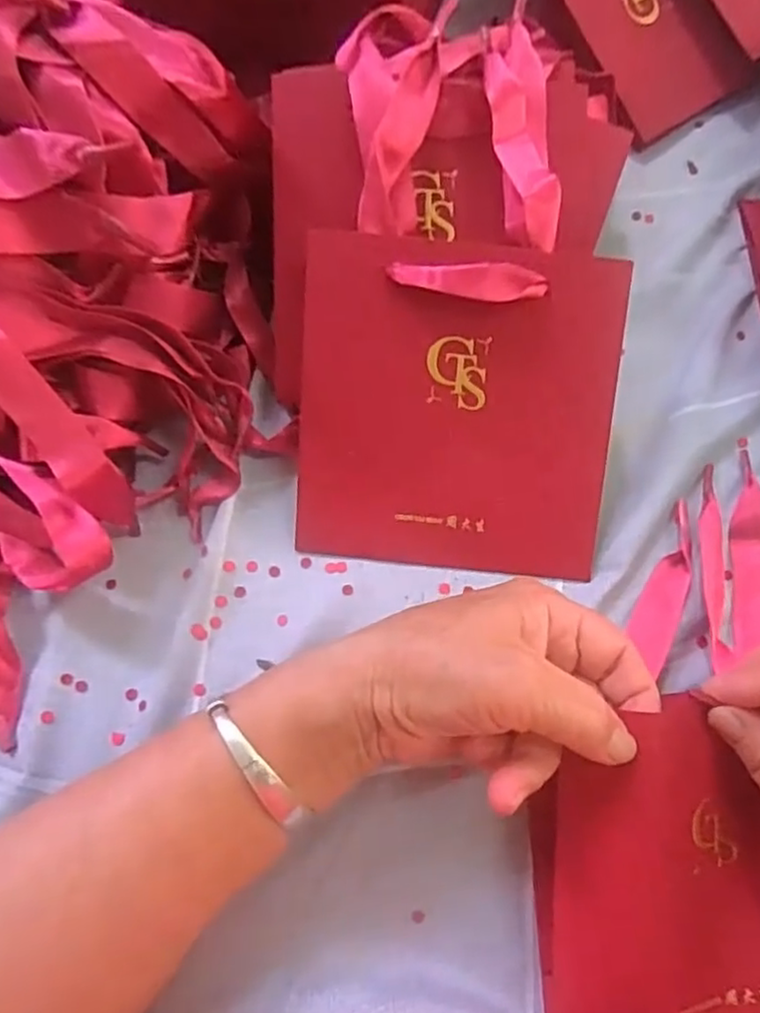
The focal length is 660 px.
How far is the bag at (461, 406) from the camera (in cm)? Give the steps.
Edge pixels: (472, 241), (439, 567)
Physical span ≈ 14.6 cm
Span in the image = sqrt((472 - 439)^2 + (567 - 241)^2) = 328 px
Depth = focal length * physical span / span in the image = 660 * 14.6 / 328 = 29.4 cm
